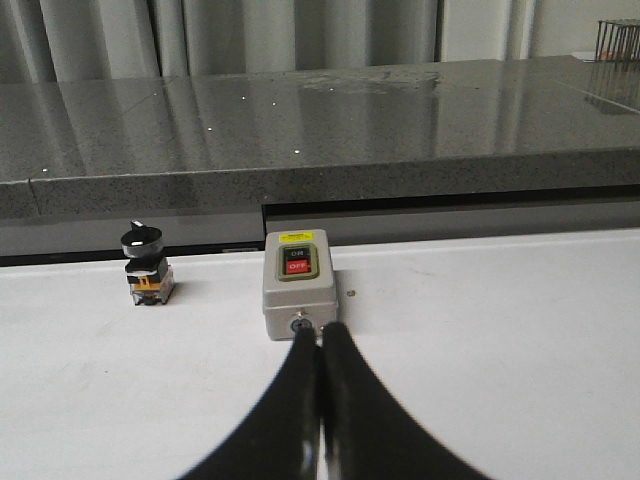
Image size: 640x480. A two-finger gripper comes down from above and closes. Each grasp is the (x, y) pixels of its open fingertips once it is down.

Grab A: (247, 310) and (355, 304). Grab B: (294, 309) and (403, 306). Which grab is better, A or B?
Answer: A

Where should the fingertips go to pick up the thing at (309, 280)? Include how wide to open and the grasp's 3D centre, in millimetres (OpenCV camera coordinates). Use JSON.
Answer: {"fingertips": [[254, 288], [344, 281]], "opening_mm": 79, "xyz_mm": [-15, 49, 430]}

